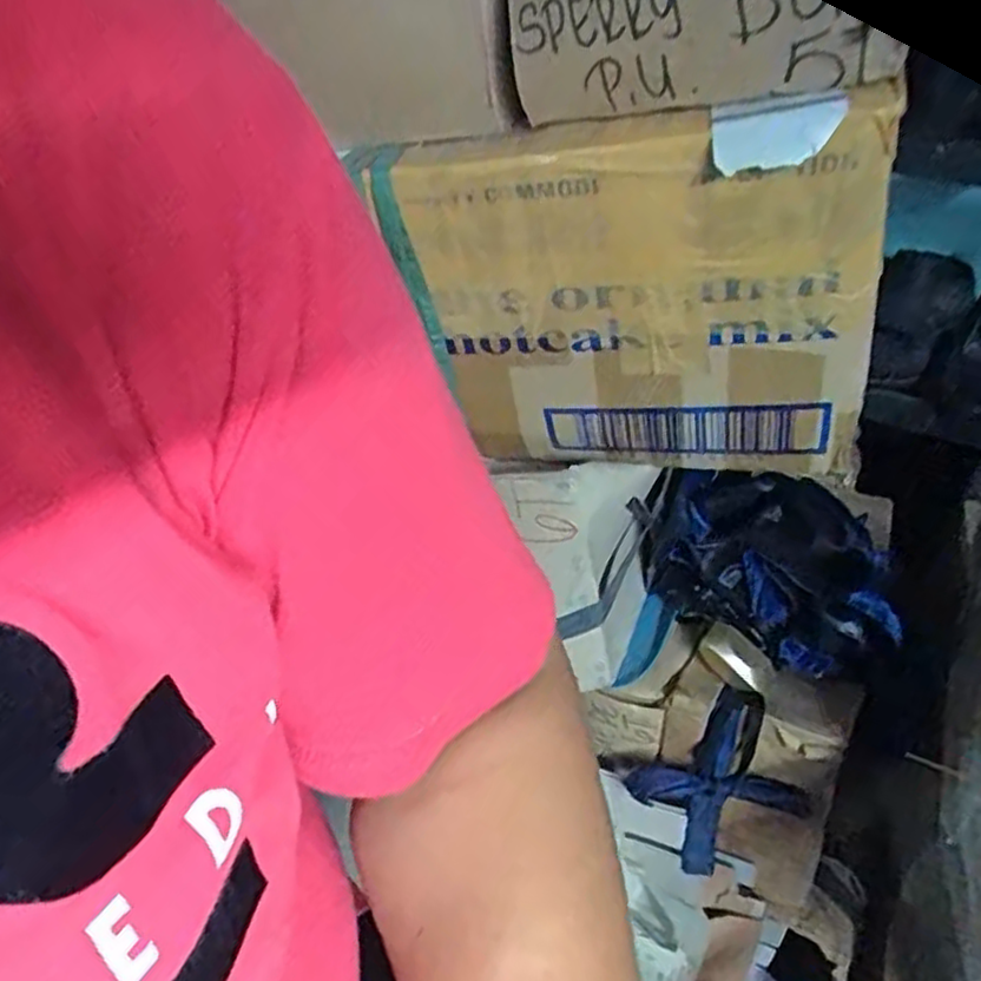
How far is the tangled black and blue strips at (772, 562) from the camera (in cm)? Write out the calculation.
Edge pixels: (647, 503), (902, 640)
Actual size ≈ 19.5 cm
Size in the image = √((902 − 647)² + (640 − 503)²) = 289 px
Focal length ≈ 790 px
Distance from the camera = focal length × actual size / size in the image = 790 × 19.5 / 289 = 53.3 cm
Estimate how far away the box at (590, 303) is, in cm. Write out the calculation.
Edge pixels: (346, 159), (894, 159)
Actual size ≈ 29.8 cm
Size in the image = 894 − 346 = 548 px
Distance from the camera = focal length × actual size / size in the image = 790 × 29.8 / 548 = 43.0 cm
